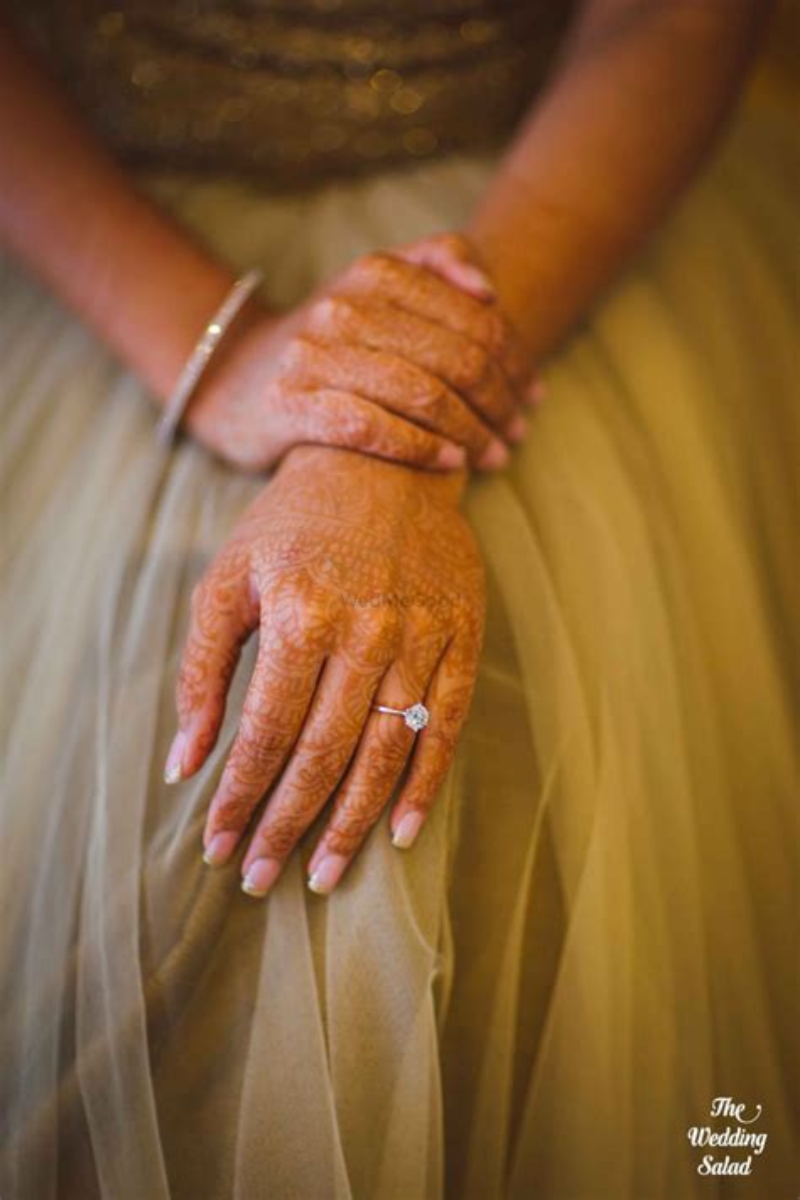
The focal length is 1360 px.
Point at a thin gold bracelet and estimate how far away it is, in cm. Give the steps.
Location: (205, 353)
Opposite edges: (157, 439), (252, 270)
Apparent size = √((252 - 157)² + (439 - 270)²) = 194 px
Real size ≈ 6.3 cm
Depth = focal length × real size / apparent size = 1360 × 6.3 / 194 = 44.2 cm
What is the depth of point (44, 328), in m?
0.490
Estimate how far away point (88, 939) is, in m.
0.363
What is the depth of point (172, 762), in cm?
37.4
